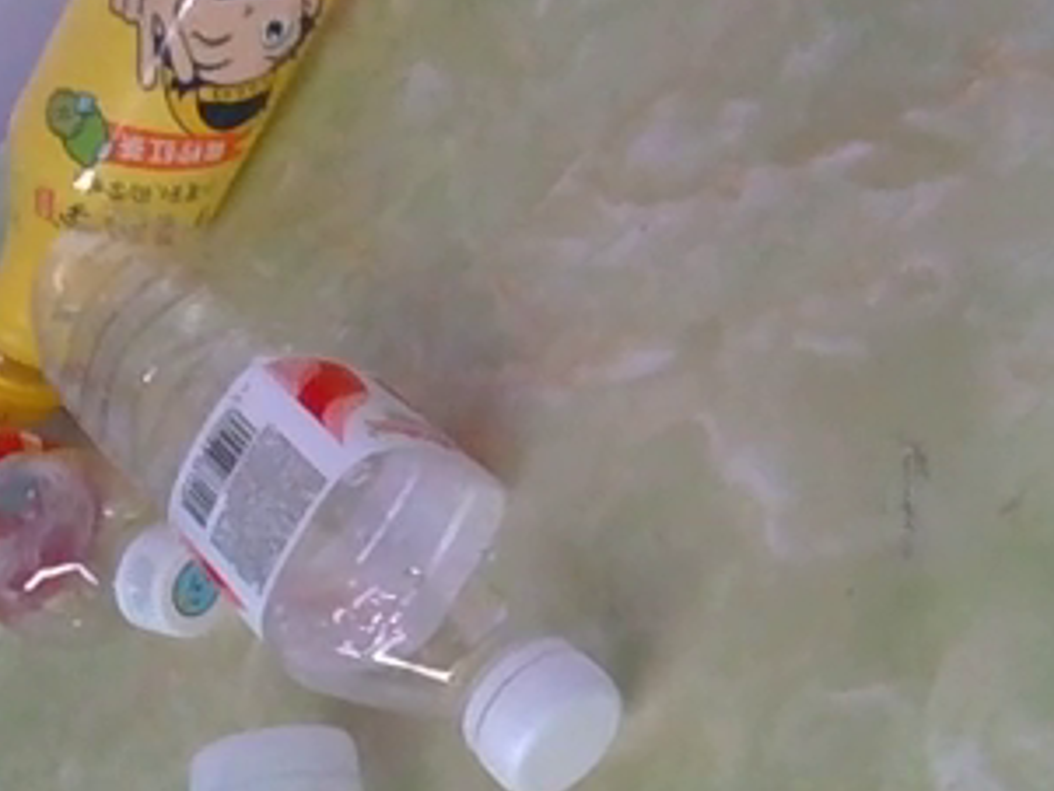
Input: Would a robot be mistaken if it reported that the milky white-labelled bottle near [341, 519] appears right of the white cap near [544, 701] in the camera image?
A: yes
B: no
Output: A: yes
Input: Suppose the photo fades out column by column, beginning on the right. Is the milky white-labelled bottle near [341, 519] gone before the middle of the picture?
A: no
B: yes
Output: A: no
